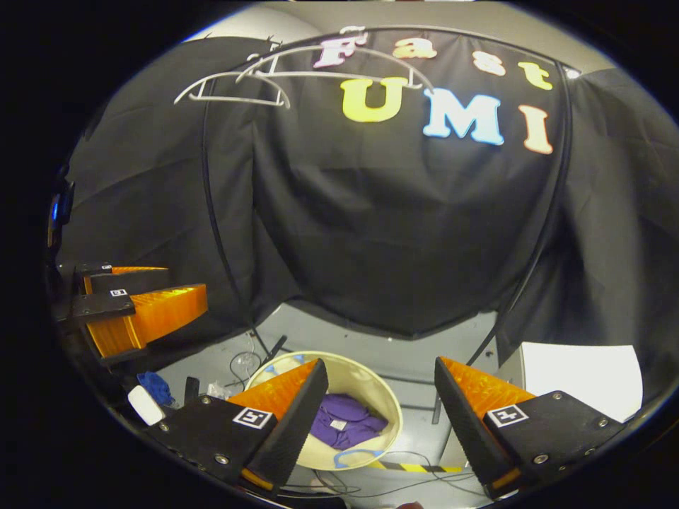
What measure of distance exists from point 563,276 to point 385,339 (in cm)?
98.9

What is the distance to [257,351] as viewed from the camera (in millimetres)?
1083

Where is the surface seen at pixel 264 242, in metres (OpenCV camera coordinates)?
(-0.406, -0.072, 1.182)

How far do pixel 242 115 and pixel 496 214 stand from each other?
1.346m

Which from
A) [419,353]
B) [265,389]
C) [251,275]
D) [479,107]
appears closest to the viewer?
[265,389]

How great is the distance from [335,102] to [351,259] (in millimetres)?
851

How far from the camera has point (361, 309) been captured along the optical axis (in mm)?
1196

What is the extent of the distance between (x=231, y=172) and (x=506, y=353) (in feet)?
5.812

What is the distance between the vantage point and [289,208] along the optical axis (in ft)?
3.407

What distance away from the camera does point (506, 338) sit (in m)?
0.933

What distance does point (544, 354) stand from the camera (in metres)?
0.333

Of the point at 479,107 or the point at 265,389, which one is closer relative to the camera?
the point at 265,389

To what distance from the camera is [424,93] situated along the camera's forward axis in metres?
0.678

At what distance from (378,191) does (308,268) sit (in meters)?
0.559

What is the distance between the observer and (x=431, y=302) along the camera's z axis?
105.5 centimetres

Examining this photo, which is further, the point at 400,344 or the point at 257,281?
the point at 257,281

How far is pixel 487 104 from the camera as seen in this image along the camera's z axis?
23.42 inches

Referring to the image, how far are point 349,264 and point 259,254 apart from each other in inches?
20.12

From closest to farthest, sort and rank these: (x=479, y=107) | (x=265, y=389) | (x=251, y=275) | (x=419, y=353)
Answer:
(x=265, y=389) < (x=479, y=107) < (x=419, y=353) < (x=251, y=275)

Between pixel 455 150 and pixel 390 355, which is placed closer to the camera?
pixel 455 150

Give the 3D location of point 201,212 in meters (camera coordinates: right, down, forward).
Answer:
(-0.673, -0.225, 0.925)

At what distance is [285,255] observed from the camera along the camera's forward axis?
1.205 meters

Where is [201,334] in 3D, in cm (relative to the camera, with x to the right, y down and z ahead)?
(-84.4, 51.3, 108.2)
